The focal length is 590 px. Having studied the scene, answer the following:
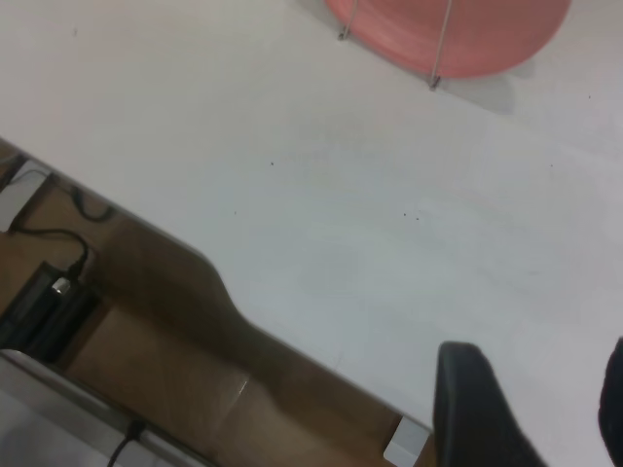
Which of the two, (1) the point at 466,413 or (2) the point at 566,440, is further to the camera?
(2) the point at 566,440

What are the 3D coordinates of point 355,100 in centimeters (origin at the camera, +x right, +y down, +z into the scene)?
(3.8, -10.6, 45.7)

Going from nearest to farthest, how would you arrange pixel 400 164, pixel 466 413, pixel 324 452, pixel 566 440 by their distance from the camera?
pixel 466 413, pixel 566 440, pixel 400 164, pixel 324 452

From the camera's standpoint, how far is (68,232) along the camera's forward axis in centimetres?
135.3

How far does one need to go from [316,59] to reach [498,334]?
0.25 metres

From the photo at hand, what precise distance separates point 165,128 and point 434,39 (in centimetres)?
21.6

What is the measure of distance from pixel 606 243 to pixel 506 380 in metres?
0.13

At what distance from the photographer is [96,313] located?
1291mm

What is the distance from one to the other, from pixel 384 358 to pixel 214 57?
26.3 cm

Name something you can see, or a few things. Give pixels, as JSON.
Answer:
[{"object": "cable", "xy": [60, 233]}]

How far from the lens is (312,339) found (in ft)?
1.31

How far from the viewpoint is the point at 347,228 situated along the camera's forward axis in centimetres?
42.6

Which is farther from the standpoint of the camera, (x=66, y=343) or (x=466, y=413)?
(x=66, y=343)

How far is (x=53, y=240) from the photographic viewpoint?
1345mm

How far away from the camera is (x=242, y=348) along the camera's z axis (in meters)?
1.26

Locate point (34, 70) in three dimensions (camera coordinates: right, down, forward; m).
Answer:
(-0.208, -0.129, 0.458)

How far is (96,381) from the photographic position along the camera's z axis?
1.25 m

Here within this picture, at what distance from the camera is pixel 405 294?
41.2 centimetres
